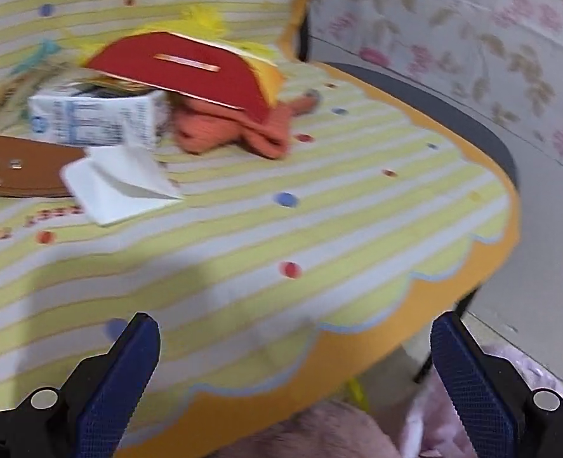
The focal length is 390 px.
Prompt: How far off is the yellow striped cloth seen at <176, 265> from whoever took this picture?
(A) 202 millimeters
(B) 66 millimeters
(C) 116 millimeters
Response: A

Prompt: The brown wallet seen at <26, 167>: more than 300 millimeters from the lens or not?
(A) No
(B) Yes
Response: A

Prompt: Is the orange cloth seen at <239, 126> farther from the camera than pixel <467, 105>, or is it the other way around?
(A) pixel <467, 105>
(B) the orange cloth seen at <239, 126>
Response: A

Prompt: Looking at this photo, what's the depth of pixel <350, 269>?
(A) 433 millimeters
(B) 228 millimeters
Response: B

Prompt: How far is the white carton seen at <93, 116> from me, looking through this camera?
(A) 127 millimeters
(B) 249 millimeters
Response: B

